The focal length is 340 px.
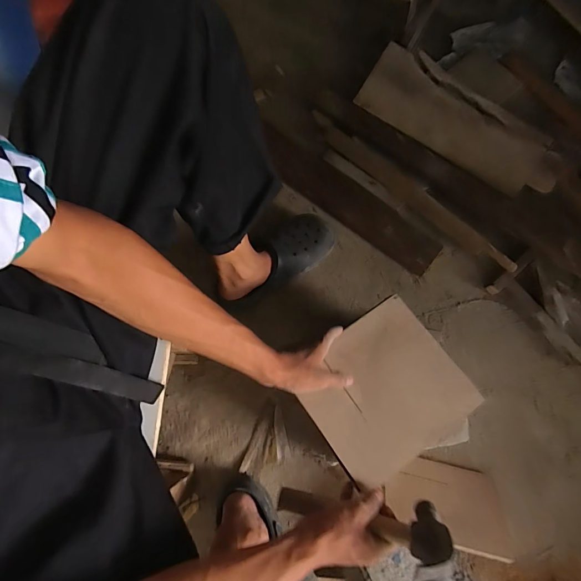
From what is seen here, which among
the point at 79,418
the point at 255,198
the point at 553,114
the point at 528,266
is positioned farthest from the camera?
the point at 553,114

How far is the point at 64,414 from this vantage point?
0.319 metres

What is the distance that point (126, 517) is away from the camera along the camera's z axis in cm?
33.8

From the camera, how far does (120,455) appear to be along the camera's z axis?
35.6cm

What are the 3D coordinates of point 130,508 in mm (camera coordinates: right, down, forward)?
(-160, 218, 344)

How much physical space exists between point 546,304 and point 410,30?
2.206 ft

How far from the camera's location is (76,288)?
304mm

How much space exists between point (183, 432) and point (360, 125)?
74.9 centimetres

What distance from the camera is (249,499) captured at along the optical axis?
22.60 inches

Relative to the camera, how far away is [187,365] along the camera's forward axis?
70.1cm

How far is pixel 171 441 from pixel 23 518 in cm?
38.8

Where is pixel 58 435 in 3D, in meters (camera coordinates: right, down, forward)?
(-0.211, 0.132, 0.314)

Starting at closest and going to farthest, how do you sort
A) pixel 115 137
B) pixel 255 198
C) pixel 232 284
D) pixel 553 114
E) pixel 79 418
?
pixel 115 137, pixel 79 418, pixel 255 198, pixel 232 284, pixel 553 114

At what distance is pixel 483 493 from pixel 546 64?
103.3 centimetres

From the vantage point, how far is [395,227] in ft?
2.447

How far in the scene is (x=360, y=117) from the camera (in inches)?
30.61

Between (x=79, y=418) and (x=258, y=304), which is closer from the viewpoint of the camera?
(x=79, y=418)

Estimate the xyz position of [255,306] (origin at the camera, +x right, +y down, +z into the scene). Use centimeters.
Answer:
(-7.3, 3.5, 72.8)

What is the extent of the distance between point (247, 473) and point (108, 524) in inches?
13.78

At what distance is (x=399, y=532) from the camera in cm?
42.0

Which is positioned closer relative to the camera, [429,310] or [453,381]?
[453,381]

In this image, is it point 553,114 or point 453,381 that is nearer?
point 453,381

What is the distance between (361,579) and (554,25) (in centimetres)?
127.6
